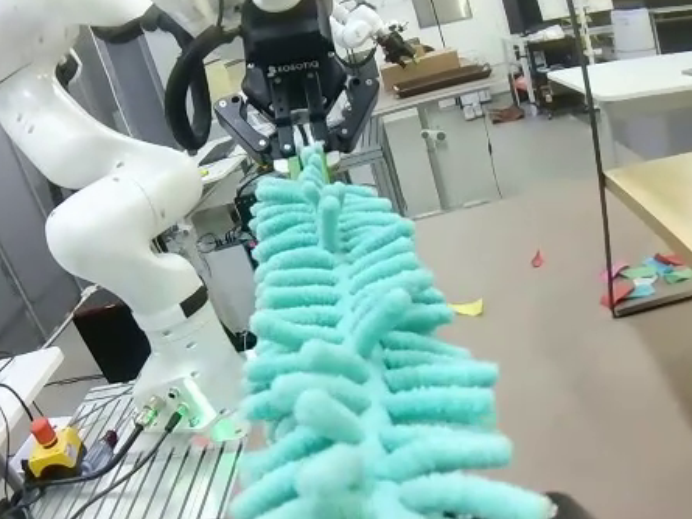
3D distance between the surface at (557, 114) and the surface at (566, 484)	503.3cm
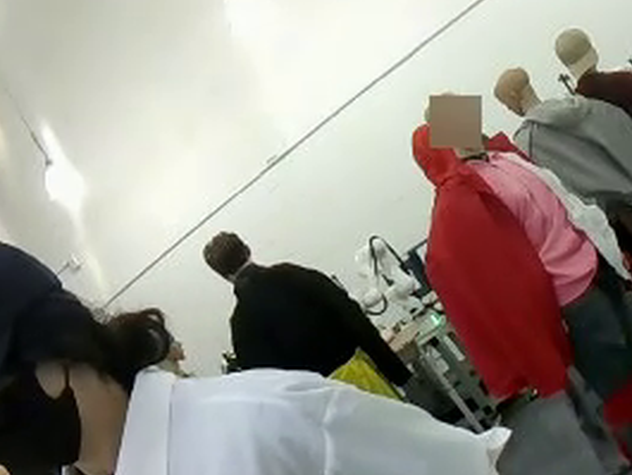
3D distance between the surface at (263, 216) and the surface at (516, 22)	226.5cm
